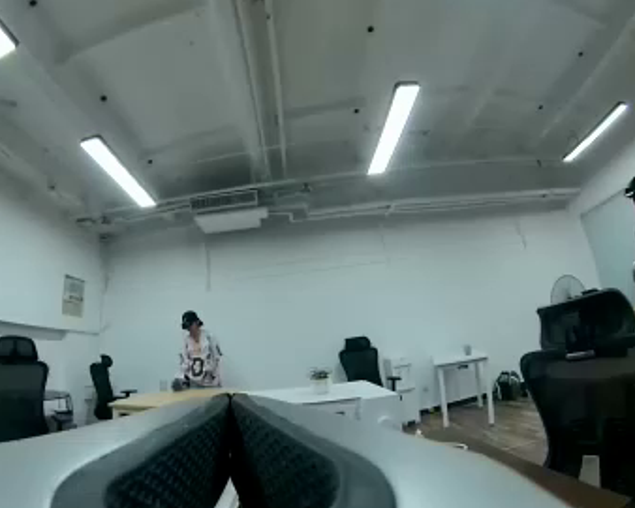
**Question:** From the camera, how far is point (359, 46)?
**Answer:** 2.59 m

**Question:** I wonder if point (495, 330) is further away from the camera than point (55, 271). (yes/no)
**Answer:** Yes

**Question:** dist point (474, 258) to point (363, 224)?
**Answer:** 1.84 m

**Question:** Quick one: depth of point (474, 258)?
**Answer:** 4.47 m

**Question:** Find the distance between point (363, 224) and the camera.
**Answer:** 4.52 m

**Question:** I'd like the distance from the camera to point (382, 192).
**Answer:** 4.60 m

